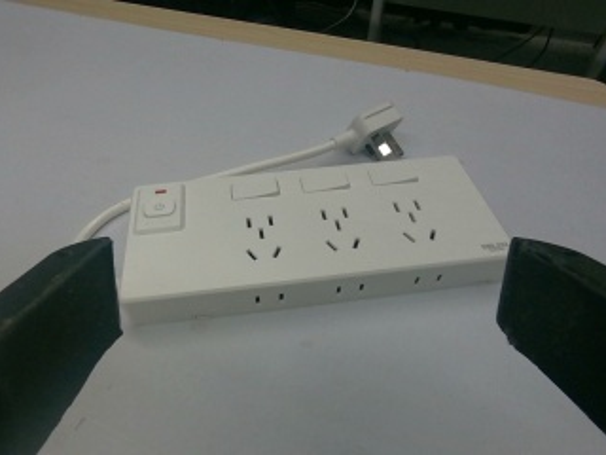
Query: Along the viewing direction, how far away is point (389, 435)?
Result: Close to 189 mm.
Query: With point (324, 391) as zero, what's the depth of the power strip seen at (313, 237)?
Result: The power strip seen at (313, 237) is 32 mm farther back.
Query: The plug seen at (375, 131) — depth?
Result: About 295 mm from the camera.
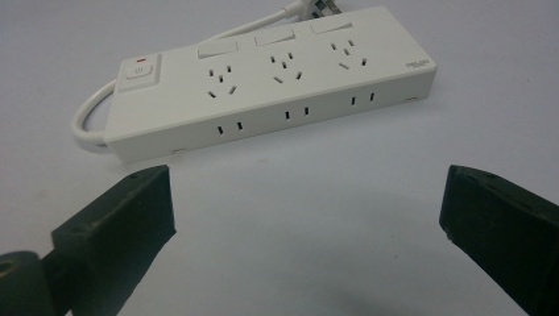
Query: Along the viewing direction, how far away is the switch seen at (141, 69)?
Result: Close to 208 mm.
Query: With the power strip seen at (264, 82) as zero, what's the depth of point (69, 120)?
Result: Point (69, 120) is 39 mm farther back.
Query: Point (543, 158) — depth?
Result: About 159 mm from the camera.
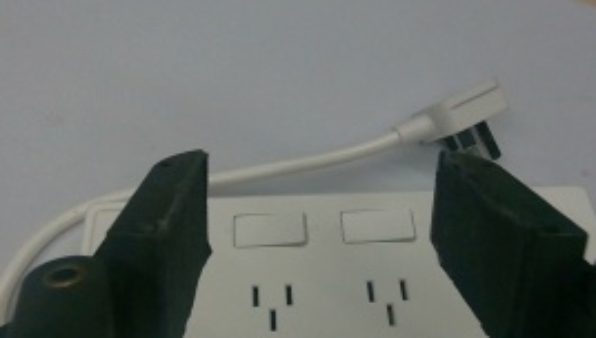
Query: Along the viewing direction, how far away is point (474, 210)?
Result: Close to 88 mm.
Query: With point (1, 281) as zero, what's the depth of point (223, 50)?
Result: Point (223, 50) is 74 mm farther back.
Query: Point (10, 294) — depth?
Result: About 202 mm from the camera.
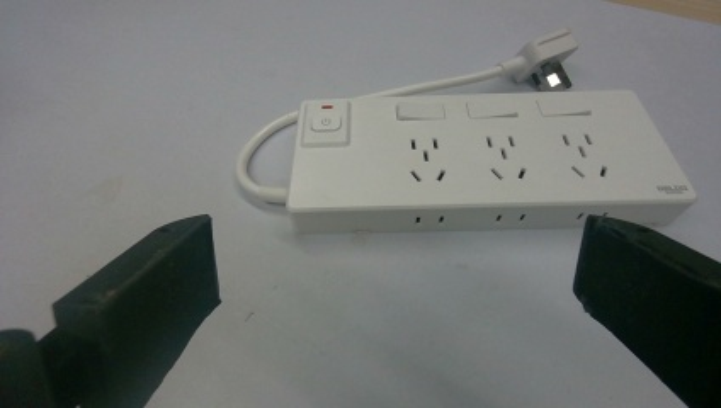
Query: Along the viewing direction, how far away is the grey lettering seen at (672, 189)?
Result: Close to 192 mm.
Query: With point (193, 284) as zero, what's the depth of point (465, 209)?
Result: Point (465, 209) is 116 mm farther back.
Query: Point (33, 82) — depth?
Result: About 310 mm from the camera.
